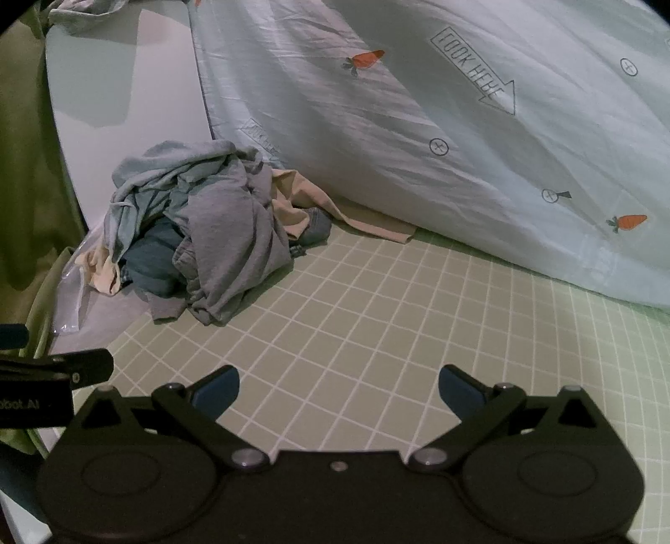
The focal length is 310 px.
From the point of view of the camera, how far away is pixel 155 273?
405mm

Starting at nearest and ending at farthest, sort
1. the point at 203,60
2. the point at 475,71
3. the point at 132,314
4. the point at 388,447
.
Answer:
1. the point at 388,447
2. the point at 475,71
3. the point at 132,314
4. the point at 203,60

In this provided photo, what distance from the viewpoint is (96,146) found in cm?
44.3

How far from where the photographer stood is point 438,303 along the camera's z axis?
0.417 meters

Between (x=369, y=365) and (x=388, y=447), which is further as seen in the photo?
(x=369, y=365)

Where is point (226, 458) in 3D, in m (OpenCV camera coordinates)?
(-0.024, 0.034, 0.054)

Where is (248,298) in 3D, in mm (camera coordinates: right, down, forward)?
(-134, 9, 428)

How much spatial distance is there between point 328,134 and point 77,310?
1.745 feet

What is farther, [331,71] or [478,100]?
[331,71]

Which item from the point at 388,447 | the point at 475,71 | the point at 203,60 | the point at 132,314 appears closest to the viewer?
the point at 388,447

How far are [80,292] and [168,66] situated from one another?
0.554 meters

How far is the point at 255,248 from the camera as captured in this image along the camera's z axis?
42.8 cm

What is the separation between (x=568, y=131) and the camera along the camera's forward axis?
29.3cm

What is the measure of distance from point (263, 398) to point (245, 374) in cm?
4.0

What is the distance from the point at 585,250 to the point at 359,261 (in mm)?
387

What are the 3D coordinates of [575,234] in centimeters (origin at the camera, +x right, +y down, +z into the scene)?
(37.2, -9.2, 38.8)

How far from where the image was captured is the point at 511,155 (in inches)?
14.62

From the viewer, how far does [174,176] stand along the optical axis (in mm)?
387

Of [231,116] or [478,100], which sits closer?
[478,100]

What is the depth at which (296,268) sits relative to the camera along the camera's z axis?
481mm

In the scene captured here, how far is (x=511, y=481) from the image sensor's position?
44 millimetres

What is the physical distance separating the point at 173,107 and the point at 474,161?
26.50 inches

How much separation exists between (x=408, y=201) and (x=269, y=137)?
1.121 ft
